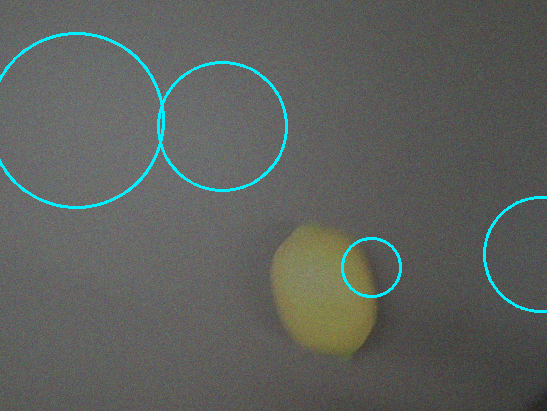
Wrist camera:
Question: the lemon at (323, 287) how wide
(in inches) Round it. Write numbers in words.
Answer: Three inches

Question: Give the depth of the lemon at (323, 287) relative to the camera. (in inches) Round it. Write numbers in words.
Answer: Thirteen inches

